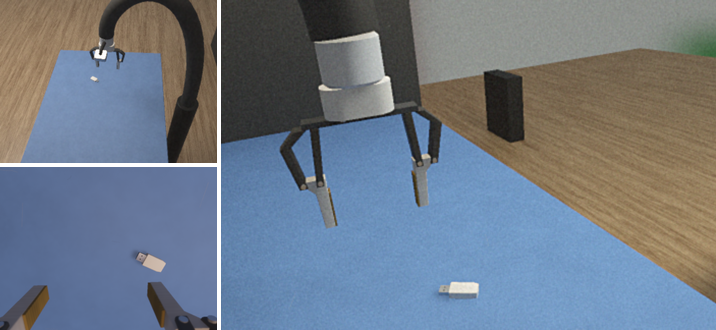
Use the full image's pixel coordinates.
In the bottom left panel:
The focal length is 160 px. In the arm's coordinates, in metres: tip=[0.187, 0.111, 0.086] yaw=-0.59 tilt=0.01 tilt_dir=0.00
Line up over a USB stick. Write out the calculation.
USB stick: at (151, 261)
Where the gripper would land: (102, 251)
Error right in the picture ~ 0.071 m
Error up in the picture ~ -0.014 m
Picture right, in the arm's axes = (cos(yaw), sin(yaw)) = (cos(-0.59), sin(-0.59)) = (0.831, -0.556)
Picture up, in the arm's axes = (-sin(yaw), cos(yaw)) = (0.556, 0.831)
Move = error right * picture right + error up * picture up = 0.071 * (0.831, -0.556) + (-0.014) * (0.556, 0.831) = (0.051, -0.051) m
Target = tip + move = (0.187, 0.111) + (0.051, -0.051) = (0.238, 0.060) m
Length of the move = sqrt(0.051**2 + (-0.051)**2) = 0.072 m
Lined up to begin with (within 0.02 m)? 0.072 >= 0.02, so no
